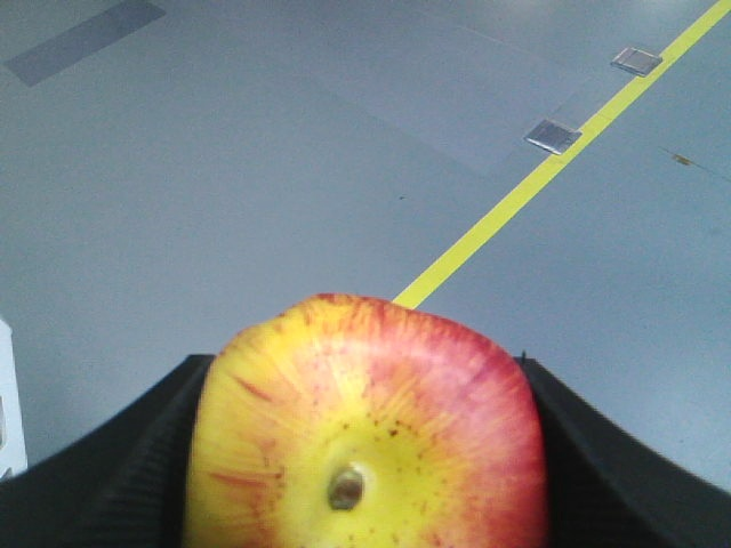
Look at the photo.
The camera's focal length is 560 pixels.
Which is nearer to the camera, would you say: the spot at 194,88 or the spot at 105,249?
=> the spot at 105,249
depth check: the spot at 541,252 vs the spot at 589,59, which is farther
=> the spot at 589,59
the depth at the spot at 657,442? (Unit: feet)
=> 3.5 feet
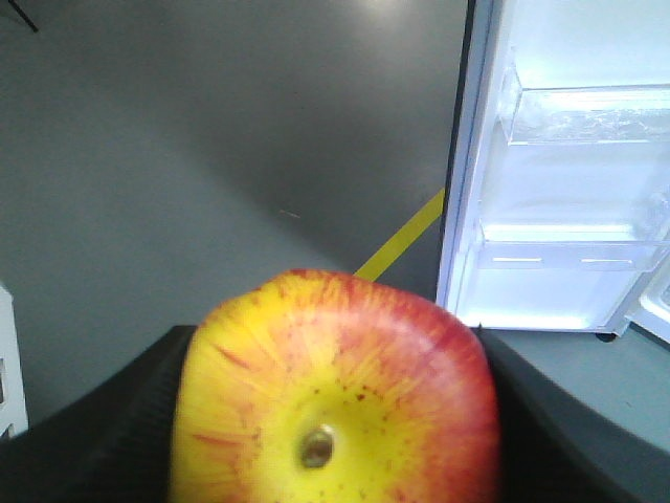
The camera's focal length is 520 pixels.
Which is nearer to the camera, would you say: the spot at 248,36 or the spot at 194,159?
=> the spot at 194,159
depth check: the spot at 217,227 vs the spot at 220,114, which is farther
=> the spot at 220,114
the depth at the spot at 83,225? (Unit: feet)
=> 5.0 feet
